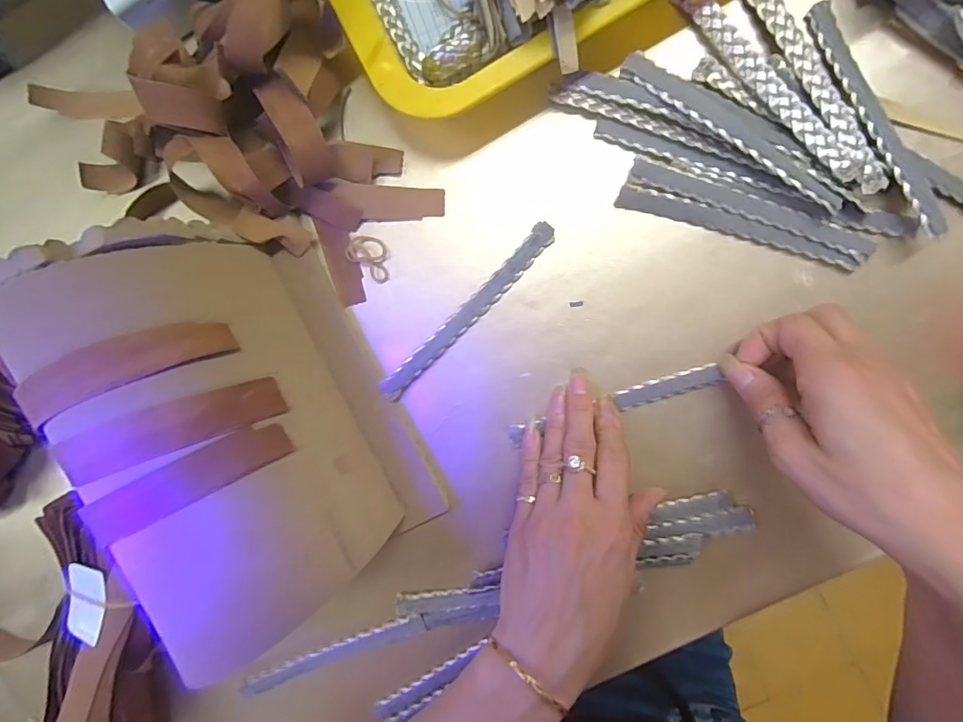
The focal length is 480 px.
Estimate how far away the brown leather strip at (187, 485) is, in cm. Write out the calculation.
Edge pixels: (89, 530), (285, 432)
True size ≈ 9.8 cm
Size in pixels = √((285 − 89)² + (530 − 432)²) = 219 px
Depth = focal length × true size / size in pixels = 480 × 9.8 / 219 = 21.5 cm
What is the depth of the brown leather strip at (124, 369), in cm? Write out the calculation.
Edge pixels: (19, 404), (225, 324)
True size ≈ 9.8 cm
Size in pixels = √((225 − 19)² + (404 − 324)²) = 221 px
Depth = focal length × true size / size in pixels = 480 × 9.8 / 221 = 21.3 cm
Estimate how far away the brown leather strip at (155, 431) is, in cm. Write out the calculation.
Edge pixels: (59, 465), (281, 391)
True size ≈ 10.6 cm
Size in pixels = √((281 − 59)² + (465 − 391)²) = 234 px
Depth = focal length × true size / size in pixels = 480 × 10.6 / 234 = 21.7 cm
